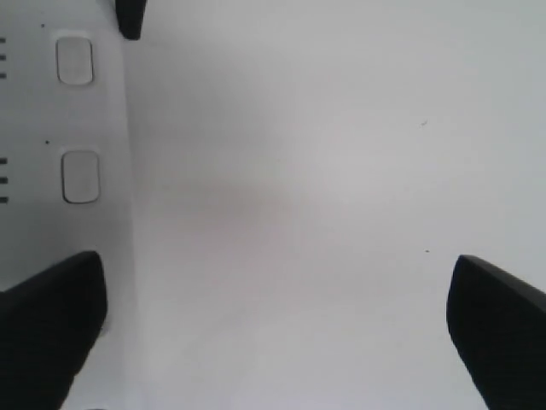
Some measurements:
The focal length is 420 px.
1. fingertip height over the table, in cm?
I'd estimate 6.7 cm.
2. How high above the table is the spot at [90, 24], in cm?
Its height is 2.7 cm.
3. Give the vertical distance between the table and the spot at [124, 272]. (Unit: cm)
Its height is 2.7 cm.
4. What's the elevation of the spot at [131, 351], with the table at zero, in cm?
It's 2.7 cm up.
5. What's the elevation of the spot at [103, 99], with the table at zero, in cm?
It's 2.7 cm up.
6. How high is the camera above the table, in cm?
It's 18.4 cm up.
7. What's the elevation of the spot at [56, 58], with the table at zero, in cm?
Its height is 2.8 cm.
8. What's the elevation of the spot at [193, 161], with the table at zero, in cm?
Its height is 0.0 cm.
